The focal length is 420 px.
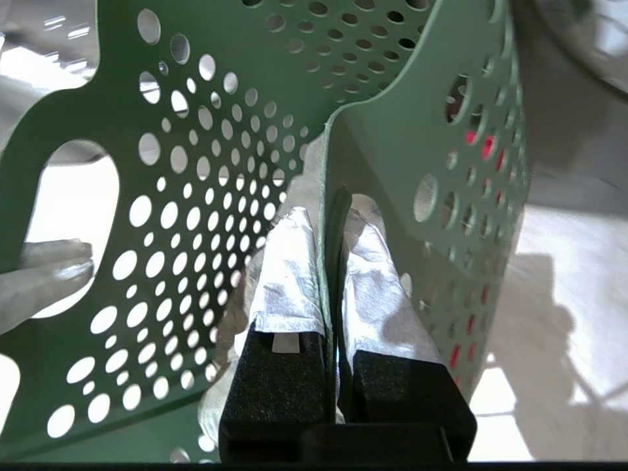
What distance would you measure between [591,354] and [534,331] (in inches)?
3.87

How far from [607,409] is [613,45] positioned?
544mm

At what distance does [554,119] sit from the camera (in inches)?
17.86

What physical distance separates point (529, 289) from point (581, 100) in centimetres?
34.2

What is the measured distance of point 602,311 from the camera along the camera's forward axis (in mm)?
684

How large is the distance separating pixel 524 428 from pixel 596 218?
0.359 m

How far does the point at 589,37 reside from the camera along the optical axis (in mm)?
337

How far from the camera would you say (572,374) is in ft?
2.124

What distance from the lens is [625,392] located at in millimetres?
645

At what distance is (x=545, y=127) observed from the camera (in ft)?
1.540

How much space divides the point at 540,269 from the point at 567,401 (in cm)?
19.6

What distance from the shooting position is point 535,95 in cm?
42.3

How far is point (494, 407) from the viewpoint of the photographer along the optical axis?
2.064 ft

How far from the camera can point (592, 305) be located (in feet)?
2.260

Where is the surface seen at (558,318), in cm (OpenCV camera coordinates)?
(36.3, 12.4, 64.9)

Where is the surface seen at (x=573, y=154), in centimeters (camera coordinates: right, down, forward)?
(30.1, -9.5, 50.8)

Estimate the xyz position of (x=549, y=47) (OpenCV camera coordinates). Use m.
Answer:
(0.190, -0.152, 0.352)
